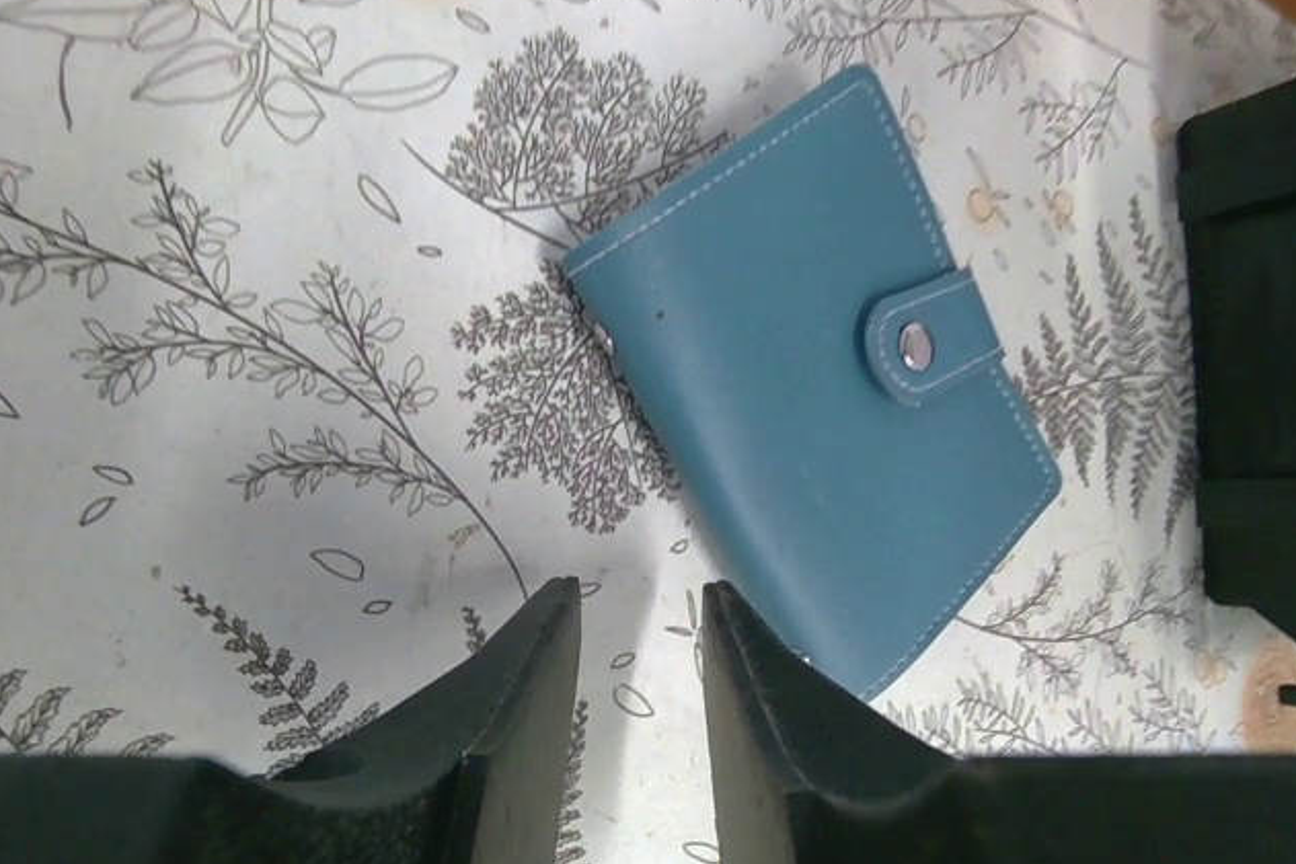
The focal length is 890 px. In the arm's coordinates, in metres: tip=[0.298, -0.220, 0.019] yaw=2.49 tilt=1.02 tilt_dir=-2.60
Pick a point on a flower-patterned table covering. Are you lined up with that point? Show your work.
Flower-patterned table covering: at (212, 432)
Where the gripper would land if lowered vertically: (601, 592)
Offset right in the picture ~ -0.065 m
Offset up in the picture ~ 0.026 m
Picture right, in the arm's axes = (cos(yaw), sin(yaw)) = (cos(2.49), sin(2.49)) = (-0.795, 0.606)
Picture up, in the arm's axes = (-sin(yaw), cos(yaw)) = (-0.606, -0.795)
Move = offset right * picture right + offset up * picture up = -0.065 * (-0.795, 0.606) + 0.026 * (-0.606, -0.795) = (0.036, -0.060) m
Target = tip + move = (0.298, -0.220) + (0.036, -0.060) = (0.334, -0.280) m
Length of the move = sqrt(0.036**2 + (-0.060)**2) = 0.070 m
Lined up (within 0.02 m)? 0.070 >= 0.02, so no
